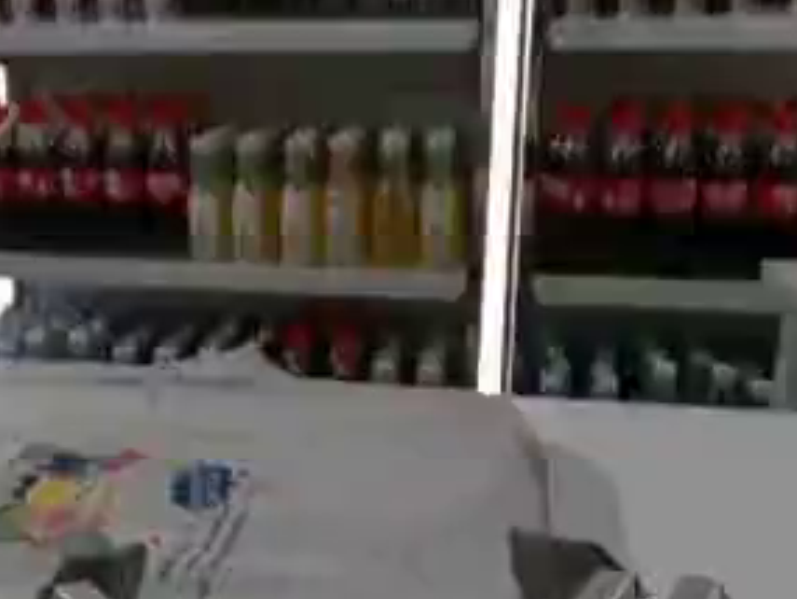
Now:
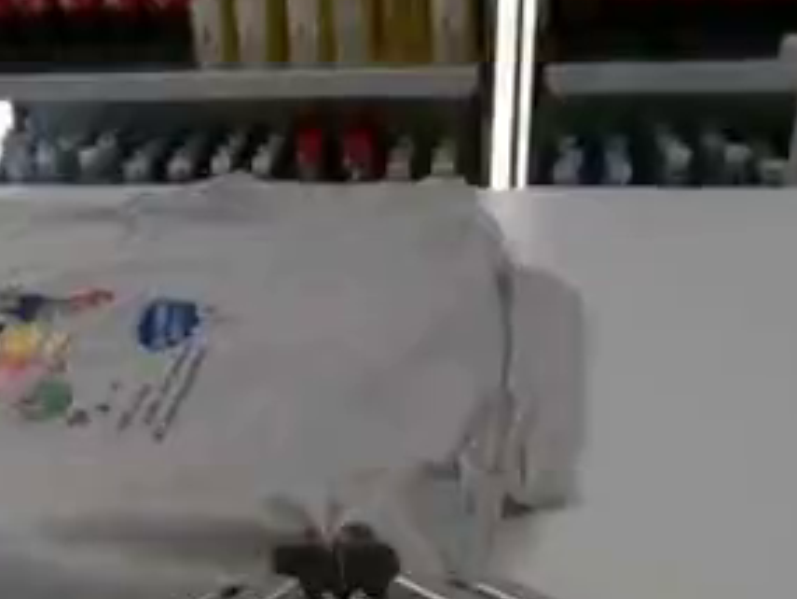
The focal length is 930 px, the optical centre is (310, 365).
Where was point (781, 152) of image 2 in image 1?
[766, 372]
